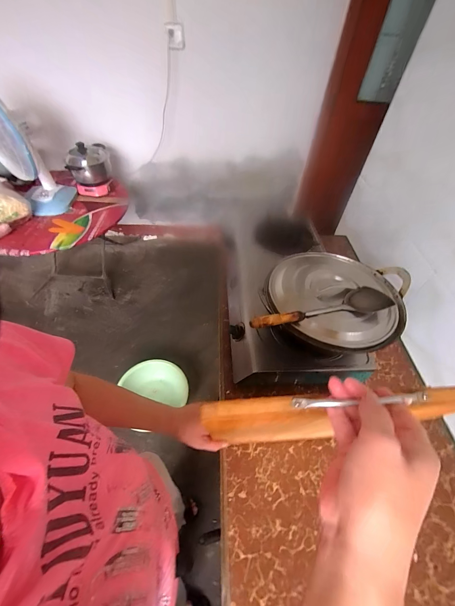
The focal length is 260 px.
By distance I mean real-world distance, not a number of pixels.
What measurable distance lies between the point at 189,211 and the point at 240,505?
212.9cm

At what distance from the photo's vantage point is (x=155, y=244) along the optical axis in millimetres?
2407

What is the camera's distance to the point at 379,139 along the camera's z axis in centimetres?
110.3

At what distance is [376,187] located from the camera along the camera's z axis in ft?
3.776

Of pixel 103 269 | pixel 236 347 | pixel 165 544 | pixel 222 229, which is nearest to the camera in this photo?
pixel 165 544

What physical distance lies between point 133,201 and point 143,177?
0.706ft

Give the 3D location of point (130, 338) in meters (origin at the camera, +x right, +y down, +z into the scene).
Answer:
(-0.658, 0.241, 1.740)

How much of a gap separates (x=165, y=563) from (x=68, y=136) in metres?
2.056

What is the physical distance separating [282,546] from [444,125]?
1.302 m

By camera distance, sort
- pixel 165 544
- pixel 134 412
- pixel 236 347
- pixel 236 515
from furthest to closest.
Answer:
pixel 236 347 > pixel 236 515 > pixel 134 412 > pixel 165 544

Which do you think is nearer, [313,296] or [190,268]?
[313,296]

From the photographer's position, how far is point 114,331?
1.762 m

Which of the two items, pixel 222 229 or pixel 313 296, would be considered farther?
pixel 222 229

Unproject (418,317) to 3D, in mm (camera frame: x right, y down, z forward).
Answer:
(617, 46, 831)

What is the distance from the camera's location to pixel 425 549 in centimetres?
53.6

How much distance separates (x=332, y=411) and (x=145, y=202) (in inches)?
92.06

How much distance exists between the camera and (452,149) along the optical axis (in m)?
0.811

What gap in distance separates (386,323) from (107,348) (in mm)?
1605

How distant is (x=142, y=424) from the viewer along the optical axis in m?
0.459

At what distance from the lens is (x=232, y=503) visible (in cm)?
56.3

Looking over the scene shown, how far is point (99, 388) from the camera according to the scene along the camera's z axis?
455 millimetres

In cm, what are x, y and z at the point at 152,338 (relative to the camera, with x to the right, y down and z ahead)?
(-51.0, 24.1, 175.4)

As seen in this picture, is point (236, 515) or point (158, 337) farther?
point (158, 337)
